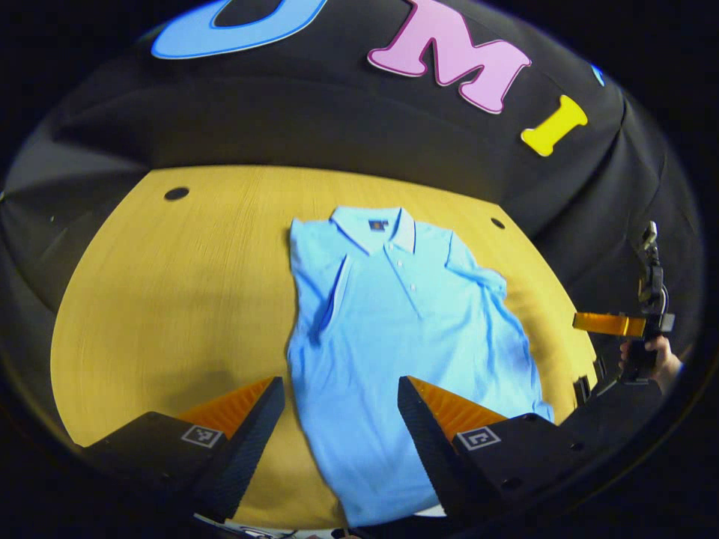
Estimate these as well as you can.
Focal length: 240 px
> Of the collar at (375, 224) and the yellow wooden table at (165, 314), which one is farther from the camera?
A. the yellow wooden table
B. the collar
B
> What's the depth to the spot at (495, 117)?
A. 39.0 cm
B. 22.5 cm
A
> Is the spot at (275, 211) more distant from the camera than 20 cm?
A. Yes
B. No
A
